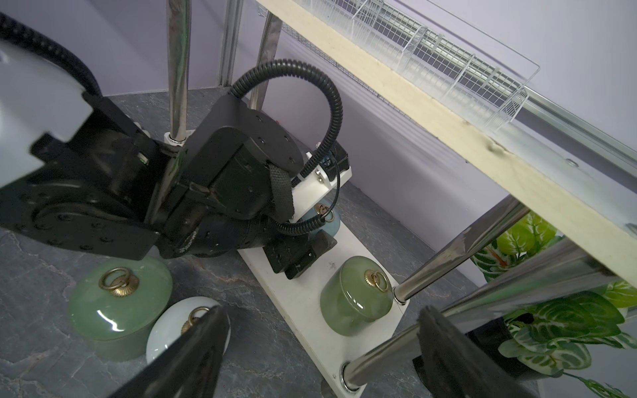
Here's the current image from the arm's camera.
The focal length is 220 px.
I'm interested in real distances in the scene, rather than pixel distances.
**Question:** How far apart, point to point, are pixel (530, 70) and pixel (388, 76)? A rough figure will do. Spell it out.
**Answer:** forty-six centimetres

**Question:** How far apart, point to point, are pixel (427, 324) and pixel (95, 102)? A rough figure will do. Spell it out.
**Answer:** twenty-one centimetres

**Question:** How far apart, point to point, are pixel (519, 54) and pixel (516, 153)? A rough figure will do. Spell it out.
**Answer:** forty-five centimetres

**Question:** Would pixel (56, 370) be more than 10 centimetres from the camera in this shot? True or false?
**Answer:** true

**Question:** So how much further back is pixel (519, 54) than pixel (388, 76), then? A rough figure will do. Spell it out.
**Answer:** twenty-seven centimetres

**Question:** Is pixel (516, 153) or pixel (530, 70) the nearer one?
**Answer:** pixel (516, 153)

